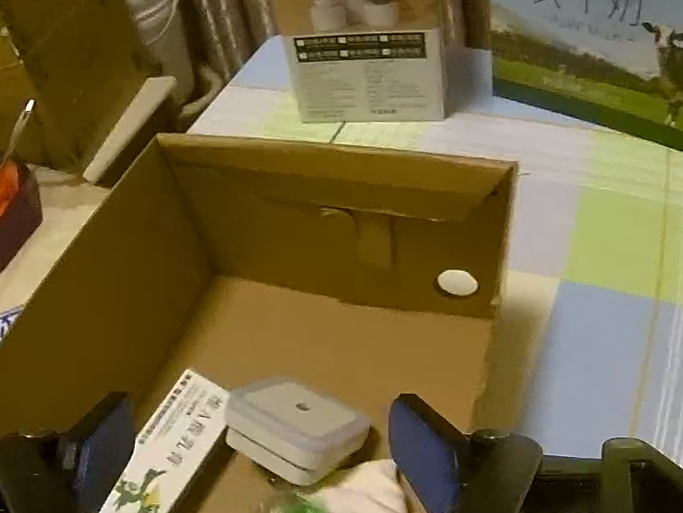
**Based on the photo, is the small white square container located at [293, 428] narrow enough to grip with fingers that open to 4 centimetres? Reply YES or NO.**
NO.

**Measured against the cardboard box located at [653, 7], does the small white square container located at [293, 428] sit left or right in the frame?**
Left.

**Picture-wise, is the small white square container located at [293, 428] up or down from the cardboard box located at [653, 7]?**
Down.

